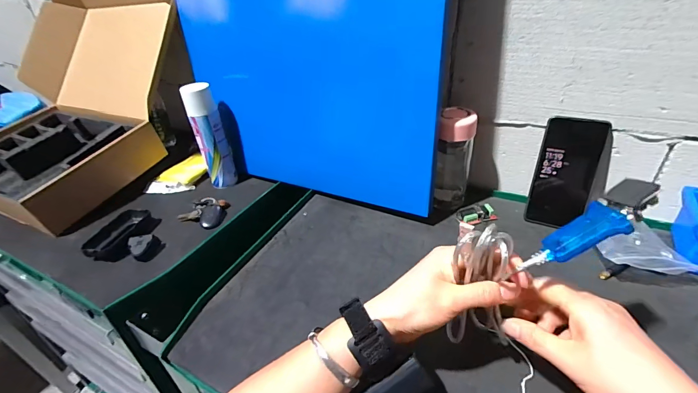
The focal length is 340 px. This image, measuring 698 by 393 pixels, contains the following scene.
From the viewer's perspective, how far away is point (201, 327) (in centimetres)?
40.6

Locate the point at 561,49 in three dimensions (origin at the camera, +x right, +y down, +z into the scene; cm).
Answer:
(28.2, -19.5, 46.0)

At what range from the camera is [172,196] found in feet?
2.198

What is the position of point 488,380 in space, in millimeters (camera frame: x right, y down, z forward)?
(139, 183, 342)

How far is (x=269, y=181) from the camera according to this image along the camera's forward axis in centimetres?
67.6

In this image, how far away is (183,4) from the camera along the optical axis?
1.933 ft

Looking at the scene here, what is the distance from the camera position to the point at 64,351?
41.58 inches

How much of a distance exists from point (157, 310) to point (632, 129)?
0.706 meters

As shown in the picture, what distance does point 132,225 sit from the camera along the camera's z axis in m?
0.582

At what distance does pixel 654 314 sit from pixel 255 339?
0.459 m

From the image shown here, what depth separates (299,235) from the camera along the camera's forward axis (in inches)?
21.78

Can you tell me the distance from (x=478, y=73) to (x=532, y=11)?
102 mm

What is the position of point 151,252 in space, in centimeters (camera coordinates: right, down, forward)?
(-31.4, 8.9, 54.0)

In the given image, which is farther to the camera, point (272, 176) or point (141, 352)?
point (272, 176)

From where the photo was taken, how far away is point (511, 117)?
0.533 m

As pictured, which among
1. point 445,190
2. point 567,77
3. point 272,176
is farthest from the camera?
point 272,176

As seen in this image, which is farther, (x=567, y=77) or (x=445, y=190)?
(x=445, y=190)

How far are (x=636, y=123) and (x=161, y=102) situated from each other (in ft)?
2.928

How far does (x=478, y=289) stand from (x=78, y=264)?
0.574 meters

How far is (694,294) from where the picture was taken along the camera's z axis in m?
0.416

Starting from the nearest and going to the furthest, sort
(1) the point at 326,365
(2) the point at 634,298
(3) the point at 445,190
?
1. (1) the point at 326,365
2. (2) the point at 634,298
3. (3) the point at 445,190

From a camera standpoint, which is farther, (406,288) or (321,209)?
(321,209)

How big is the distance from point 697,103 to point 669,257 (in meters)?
0.192
